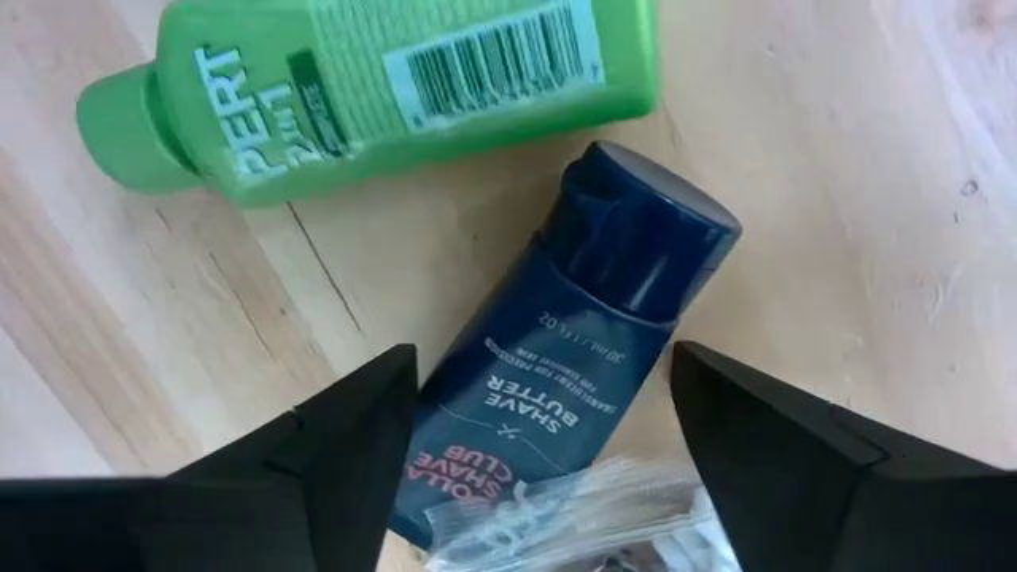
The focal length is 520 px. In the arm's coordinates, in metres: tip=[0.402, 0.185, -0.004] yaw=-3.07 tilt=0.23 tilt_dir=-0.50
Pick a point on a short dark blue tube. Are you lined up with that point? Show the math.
Short dark blue tube: pixel (572, 350)
Going straight down, the gripper lands at: (556, 372)
Gap right in the image ≈ 0.005 m
Gap up in the image ≈ 0.014 m
Image right, in the arm's axes = (cos(yaw), sin(yaw)) = (cos(-3.07), sin(-3.07)) = (-0.997, -0.072)
Image up, in the arm's axes = (-sin(yaw), cos(yaw)) = (0.072, -0.997)
Move = gap right × image right + gap up × image up = 0.005 × (-0.997, -0.072) + 0.014 × (0.072, -0.997) = (-0.004, -0.014) m
Target = tip + move = (0.402, 0.185) + (-0.004, -0.014) = (0.398, 0.171) m
Length of the move = √((-0.004)² + (-0.014)²) = 0.015 m
Lined up (within 0.02 m)? 0.015 < 0.02, so yes
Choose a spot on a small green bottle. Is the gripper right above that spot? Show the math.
Small green bottle: pixel (383, 86)
Going straight down, the gripper lands at: (556, 372)
Gap right in the image ≈ -0.023 m
Gap up in the image ≈ 0.054 m
Image right, in the arm's axes = (cos(yaw), sin(yaw)) = (cos(-3.07), sin(-3.07)) = (-0.997, -0.072)
Image up, in the arm's axes = (-sin(yaw), cos(yaw)) = (0.072, -0.997)
Move = gap right × image right + gap up × image up = -0.023 × (-0.997, -0.072) + 0.054 × (0.072, -0.997) = (0.027, -0.052) m
Target = tip + move = (0.402, 0.185) + (0.027, -0.052) = (0.429, 0.133) m
Length of the move = √(0.027² + (-0.052)²) = 0.059 m
Lined up (within 0.02 m)? 0.059 ≥ 0.02, so no
